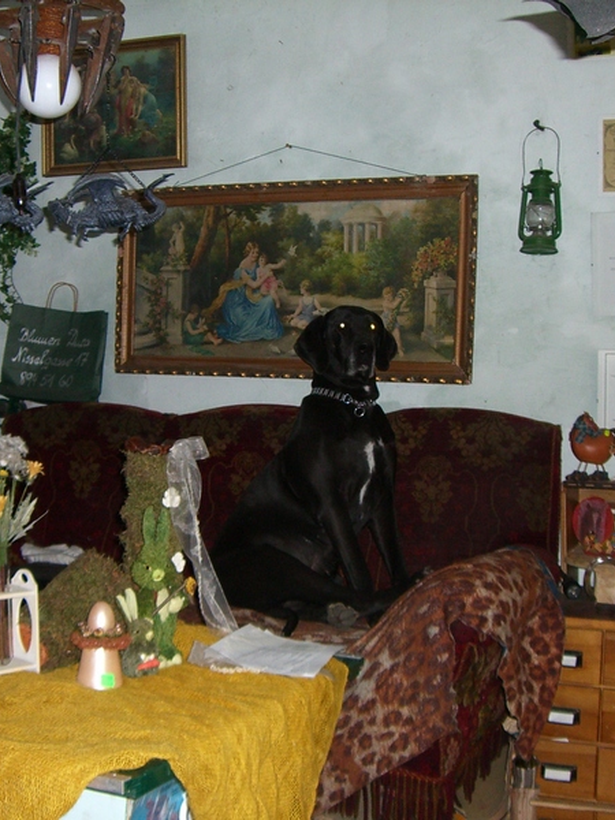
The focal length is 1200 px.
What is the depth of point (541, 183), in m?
3.475
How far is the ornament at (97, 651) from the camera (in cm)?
232.5
